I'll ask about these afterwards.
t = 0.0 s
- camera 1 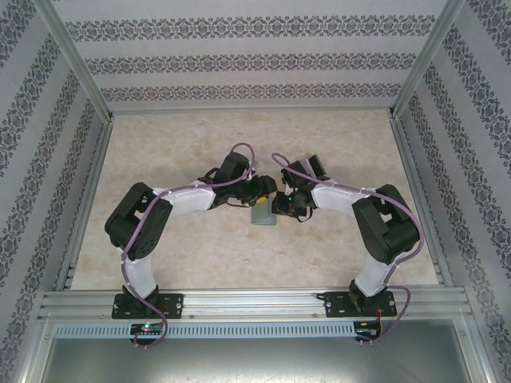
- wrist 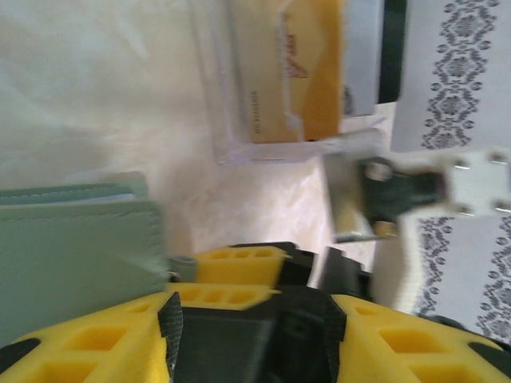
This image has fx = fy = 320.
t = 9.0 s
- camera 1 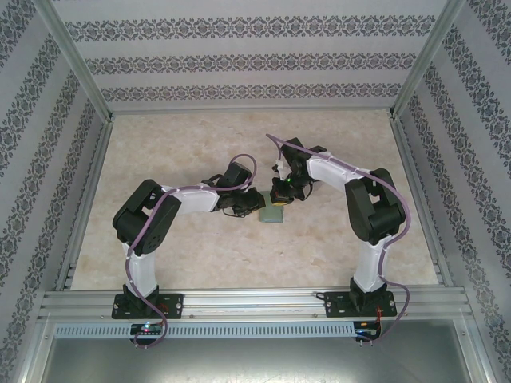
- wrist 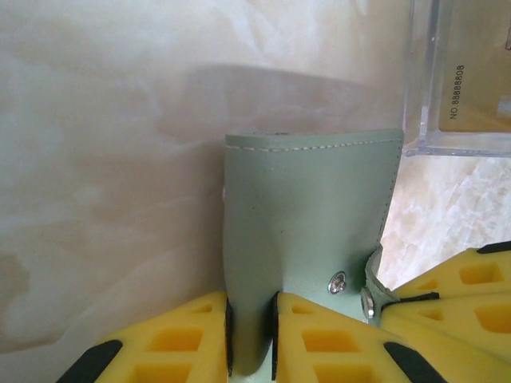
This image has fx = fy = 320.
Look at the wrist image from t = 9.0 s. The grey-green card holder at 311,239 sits 9.0cm from the camera.
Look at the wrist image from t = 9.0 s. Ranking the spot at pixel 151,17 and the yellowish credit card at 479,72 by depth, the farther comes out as the yellowish credit card at 479,72.
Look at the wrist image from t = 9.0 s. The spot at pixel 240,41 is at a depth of 8.2cm.
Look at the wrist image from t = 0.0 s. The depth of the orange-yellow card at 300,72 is 16.9cm.
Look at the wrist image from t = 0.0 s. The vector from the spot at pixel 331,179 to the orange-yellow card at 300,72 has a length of 8.6cm.
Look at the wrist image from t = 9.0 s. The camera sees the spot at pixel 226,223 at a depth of 7.7cm.
